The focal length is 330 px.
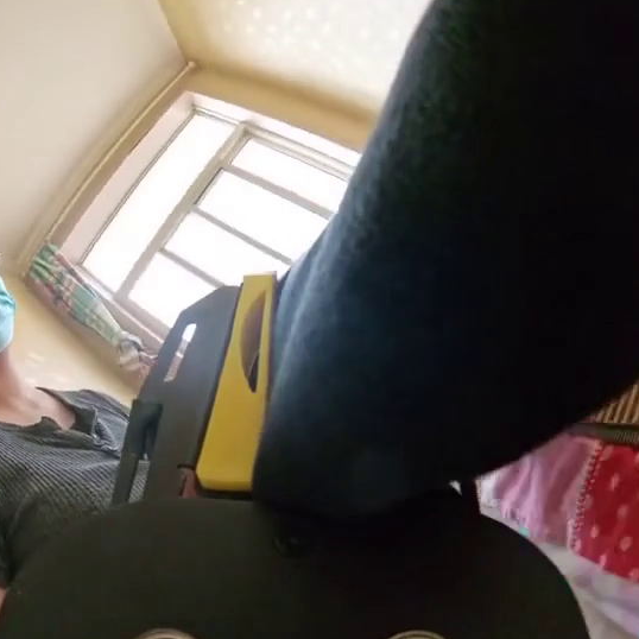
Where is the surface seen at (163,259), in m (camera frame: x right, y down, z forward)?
(-1.110, -0.414, 2.168)

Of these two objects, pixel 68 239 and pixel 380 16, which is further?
pixel 68 239

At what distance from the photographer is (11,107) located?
1.230 m

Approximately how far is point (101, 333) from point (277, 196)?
1475mm

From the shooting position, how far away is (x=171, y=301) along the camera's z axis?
2100 millimetres

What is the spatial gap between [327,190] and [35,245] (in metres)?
2.326

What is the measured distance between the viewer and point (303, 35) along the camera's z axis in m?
1.517

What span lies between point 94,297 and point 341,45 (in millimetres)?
2148

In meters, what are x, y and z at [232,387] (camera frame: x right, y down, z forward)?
(-0.021, 0.017, 0.077)

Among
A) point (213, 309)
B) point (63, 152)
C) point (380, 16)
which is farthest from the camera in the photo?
point (63, 152)

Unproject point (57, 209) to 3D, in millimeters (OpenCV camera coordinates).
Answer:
(-2053, -824, 2003)

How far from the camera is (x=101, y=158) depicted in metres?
2.072

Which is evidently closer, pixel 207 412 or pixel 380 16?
pixel 207 412

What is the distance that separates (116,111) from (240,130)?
1.045 metres

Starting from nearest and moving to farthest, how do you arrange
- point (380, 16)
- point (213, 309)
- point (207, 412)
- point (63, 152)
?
point (207, 412)
point (213, 309)
point (380, 16)
point (63, 152)

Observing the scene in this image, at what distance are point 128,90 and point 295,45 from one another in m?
1.413

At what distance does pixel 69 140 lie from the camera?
1.788 metres

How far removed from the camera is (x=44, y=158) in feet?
5.553

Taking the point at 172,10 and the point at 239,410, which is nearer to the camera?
the point at 239,410

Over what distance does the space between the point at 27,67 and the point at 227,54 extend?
1448mm

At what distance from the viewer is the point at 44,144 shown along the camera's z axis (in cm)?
162.1

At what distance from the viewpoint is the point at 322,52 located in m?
1.603

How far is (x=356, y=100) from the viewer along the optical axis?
1866 millimetres
